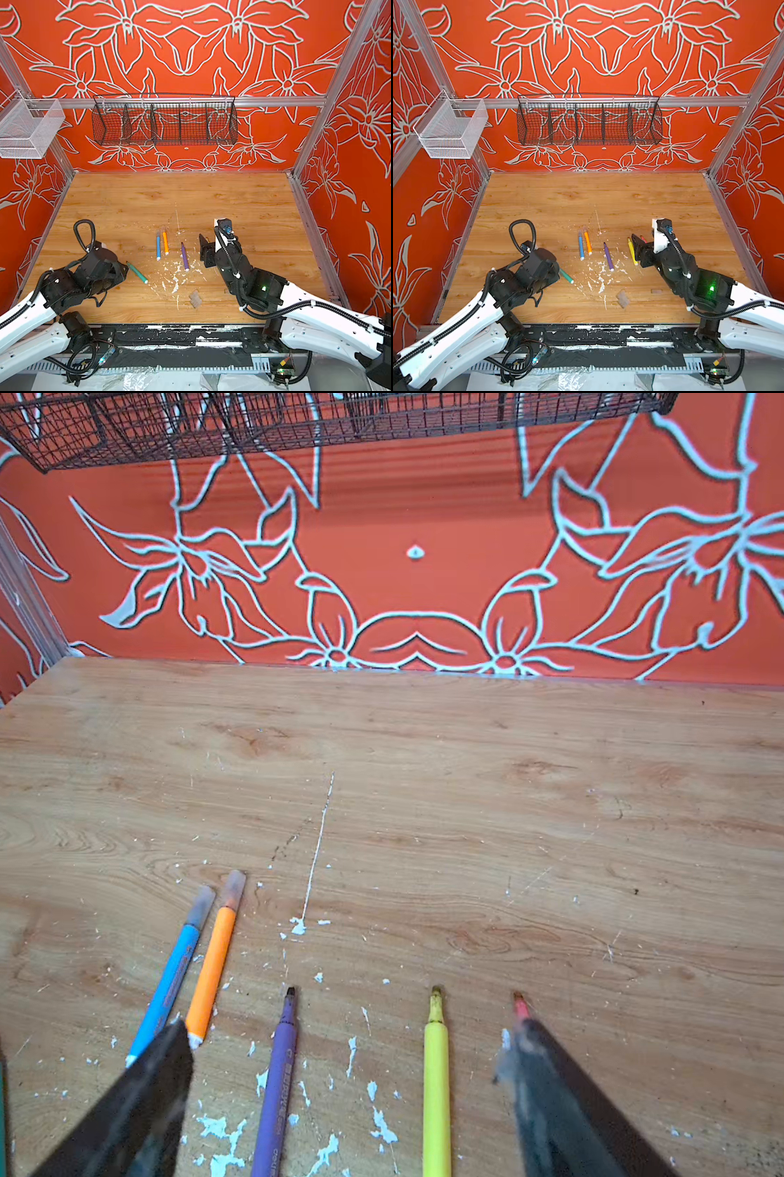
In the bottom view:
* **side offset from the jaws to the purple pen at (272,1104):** Left 4.5 cm
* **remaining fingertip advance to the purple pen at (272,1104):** 11.2 cm
